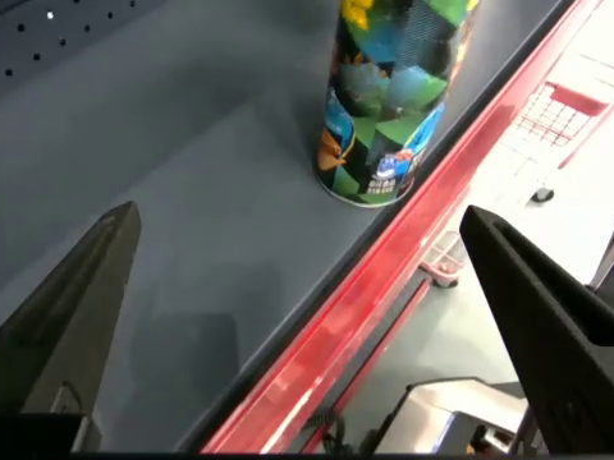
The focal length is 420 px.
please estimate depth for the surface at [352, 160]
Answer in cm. roughly 24.4 cm
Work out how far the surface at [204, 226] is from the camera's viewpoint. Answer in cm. roughly 25.9 cm
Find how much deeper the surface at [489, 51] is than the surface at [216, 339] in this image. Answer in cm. roughly 14.4 cm
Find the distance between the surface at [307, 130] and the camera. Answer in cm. roughly 30.9 cm
